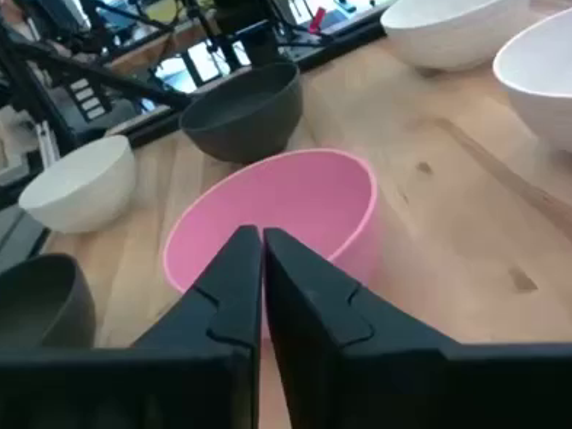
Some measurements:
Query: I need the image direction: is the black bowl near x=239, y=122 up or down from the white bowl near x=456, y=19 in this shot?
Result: down
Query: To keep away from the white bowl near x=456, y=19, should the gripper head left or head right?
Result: left
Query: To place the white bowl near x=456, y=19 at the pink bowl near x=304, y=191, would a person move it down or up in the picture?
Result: down
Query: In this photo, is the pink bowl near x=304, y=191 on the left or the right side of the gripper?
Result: right
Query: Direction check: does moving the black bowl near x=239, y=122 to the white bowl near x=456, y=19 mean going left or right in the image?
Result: right
